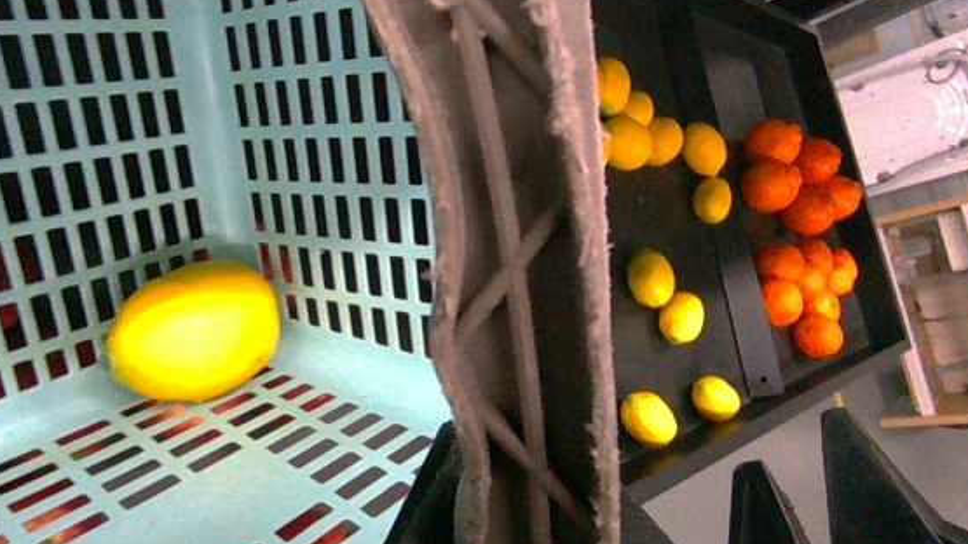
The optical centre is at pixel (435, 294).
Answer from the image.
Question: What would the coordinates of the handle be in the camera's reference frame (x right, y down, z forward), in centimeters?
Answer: (0.4, -0.8, 6.8)

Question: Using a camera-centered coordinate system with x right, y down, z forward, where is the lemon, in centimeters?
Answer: (-10.4, 1.7, 30.1)

